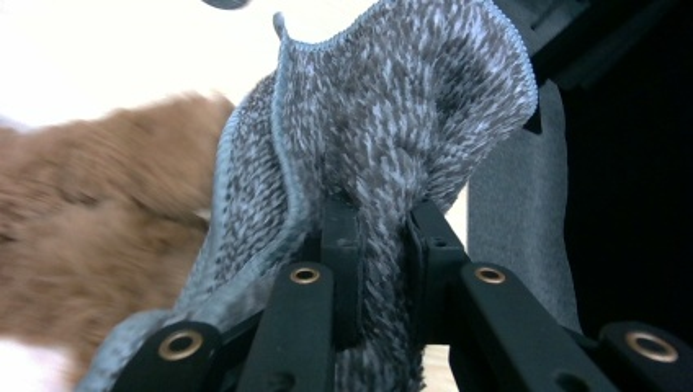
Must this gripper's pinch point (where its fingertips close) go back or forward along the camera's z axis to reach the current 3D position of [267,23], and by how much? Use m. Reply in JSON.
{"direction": "forward", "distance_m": 0.185}

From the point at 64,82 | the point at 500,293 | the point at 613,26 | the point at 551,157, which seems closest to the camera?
the point at 500,293

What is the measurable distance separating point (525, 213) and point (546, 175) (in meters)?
0.179

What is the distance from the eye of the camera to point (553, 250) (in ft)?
3.909

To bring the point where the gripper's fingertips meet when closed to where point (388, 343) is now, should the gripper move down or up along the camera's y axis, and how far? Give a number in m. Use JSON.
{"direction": "down", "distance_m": 0.026}

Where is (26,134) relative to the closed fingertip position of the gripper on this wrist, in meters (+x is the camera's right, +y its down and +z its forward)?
(-0.190, -0.041, 0.088)

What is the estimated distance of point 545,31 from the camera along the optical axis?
157.7 cm

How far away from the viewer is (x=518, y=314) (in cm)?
5.8

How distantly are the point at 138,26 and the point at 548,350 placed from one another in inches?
11.99

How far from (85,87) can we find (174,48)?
0.065 metres

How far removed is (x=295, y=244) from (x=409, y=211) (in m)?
0.031

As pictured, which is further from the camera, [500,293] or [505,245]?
[505,245]

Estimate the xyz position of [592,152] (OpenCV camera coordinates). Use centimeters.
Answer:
(78.8, -13.7, 112.7)

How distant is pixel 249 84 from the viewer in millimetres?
269

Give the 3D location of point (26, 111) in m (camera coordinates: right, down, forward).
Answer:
(-0.186, -0.049, 0.206)

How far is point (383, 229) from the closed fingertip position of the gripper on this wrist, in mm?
30

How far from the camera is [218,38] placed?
274 millimetres

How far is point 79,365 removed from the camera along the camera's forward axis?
0.170m

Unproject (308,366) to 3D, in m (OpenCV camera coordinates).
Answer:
(-0.005, 0.023, 0.047)

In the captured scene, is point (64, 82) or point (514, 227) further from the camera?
point (514, 227)

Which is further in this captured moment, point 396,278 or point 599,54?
point 599,54

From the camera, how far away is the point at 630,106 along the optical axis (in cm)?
104.0

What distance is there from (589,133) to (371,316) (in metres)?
1.357

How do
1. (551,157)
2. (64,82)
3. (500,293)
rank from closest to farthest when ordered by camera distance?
(500,293)
(64,82)
(551,157)

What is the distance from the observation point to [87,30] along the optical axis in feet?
0.780

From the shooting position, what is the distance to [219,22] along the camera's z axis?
0.919 ft

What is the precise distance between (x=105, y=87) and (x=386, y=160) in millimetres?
228
